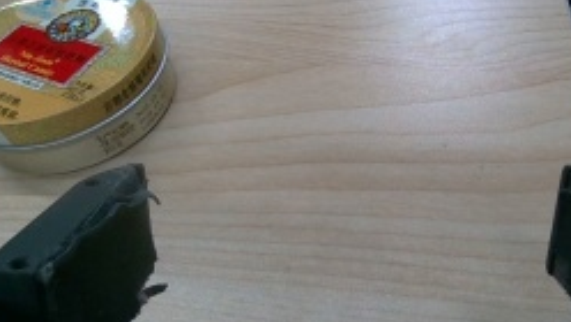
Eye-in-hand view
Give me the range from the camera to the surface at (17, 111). about 14.2 cm
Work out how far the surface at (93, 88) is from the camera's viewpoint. about 14.5 cm
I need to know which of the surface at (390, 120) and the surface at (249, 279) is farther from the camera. the surface at (390, 120)
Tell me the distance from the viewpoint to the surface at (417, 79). about 16.5 cm
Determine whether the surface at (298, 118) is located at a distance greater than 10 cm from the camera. yes
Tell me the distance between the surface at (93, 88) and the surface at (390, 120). about 8.8 cm
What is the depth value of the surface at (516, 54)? about 16.7 cm
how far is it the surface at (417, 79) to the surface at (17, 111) about 12.1 cm
